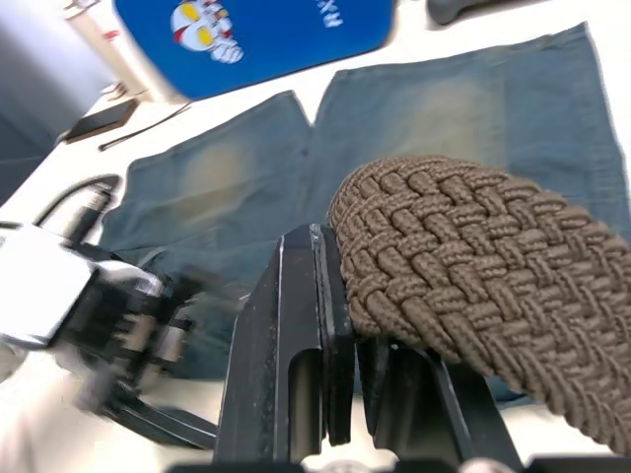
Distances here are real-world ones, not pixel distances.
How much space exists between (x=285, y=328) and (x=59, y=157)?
0.823m

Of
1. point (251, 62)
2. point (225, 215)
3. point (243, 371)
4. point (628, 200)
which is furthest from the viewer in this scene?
point (251, 62)

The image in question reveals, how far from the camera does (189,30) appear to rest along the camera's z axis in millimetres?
542

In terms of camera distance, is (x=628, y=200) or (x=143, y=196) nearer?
(x=628, y=200)

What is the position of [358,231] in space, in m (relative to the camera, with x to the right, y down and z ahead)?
(0.008, -0.001, 0.071)

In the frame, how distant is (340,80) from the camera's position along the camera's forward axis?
491 mm

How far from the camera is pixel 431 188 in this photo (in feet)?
0.226

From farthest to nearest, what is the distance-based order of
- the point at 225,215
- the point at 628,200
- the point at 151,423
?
the point at 225,215 > the point at 628,200 > the point at 151,423

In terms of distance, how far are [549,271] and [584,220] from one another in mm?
12

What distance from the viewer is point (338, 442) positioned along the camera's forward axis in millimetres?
67

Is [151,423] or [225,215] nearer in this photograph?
[151,423]

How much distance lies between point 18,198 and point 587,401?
83.2 centimetres

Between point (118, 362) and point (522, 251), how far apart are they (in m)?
0.192

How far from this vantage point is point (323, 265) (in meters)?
0.071

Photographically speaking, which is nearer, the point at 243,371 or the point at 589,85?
the point at 243,371

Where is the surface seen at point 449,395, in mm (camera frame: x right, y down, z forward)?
(19, 23, 55)

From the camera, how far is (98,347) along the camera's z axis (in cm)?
18.8

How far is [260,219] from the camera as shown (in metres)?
0.380

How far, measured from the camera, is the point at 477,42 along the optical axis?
1.448 ft

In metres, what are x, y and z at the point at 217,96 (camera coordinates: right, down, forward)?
(-0.156, -0.221, 0.618)

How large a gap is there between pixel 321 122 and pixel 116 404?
35.4 centimetres

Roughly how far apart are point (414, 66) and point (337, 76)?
0.099 metres

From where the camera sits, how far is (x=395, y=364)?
6.1 centimetres
